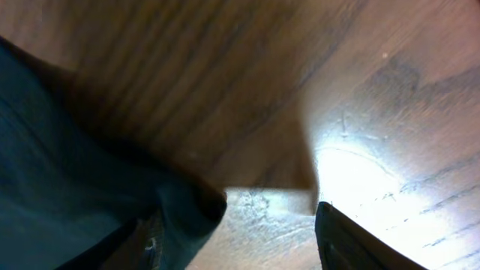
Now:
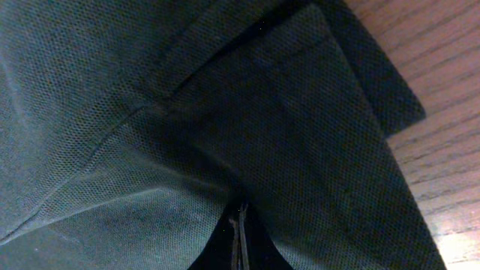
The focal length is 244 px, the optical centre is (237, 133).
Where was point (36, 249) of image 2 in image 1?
out of view
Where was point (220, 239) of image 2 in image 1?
on the gripper
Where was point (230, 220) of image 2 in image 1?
on the gripper
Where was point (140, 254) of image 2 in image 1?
out of view
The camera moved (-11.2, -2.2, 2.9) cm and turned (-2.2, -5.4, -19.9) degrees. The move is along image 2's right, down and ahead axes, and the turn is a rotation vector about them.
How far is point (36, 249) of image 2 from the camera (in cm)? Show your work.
In image 1: out of view, so can't triangulate
Depth by eye ≈ 13.0 cm
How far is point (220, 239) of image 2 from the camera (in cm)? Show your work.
In image 1: it moves with the camera, so can't triangulate
Depth by eye ≈ 6.8 cm
